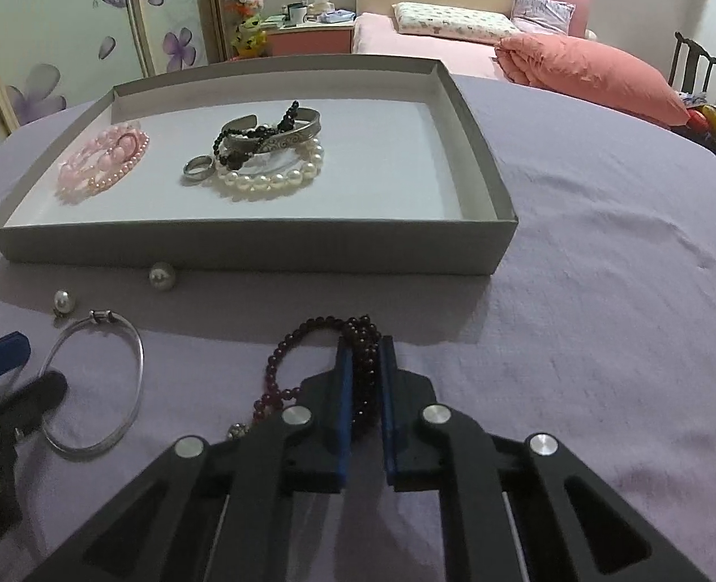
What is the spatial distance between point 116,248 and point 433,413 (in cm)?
15.3

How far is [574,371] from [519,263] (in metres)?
0.058

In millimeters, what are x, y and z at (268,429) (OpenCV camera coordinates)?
(-20, 31, 72)

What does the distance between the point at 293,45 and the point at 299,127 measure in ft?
5.769

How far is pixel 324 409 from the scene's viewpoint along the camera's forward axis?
0.082 m

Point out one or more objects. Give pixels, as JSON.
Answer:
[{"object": "dark red bead bracelet", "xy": [361, 371]}]

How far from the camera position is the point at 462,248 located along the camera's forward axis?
0.433 feet

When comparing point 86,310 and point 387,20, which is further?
point 387,20

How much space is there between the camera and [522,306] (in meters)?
0.140

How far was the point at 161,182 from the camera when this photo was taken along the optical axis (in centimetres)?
19.0

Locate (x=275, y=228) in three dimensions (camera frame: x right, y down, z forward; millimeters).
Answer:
(-30, -23, 124)

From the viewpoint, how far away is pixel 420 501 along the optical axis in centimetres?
9.8

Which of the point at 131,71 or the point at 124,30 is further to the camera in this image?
the point at 131,71

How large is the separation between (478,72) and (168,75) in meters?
1.158

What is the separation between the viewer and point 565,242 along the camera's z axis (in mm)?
162

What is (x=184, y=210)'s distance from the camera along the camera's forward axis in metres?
0.174

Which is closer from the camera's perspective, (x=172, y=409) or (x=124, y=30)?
(x=172, y=409)

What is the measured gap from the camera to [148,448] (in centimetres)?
10.4
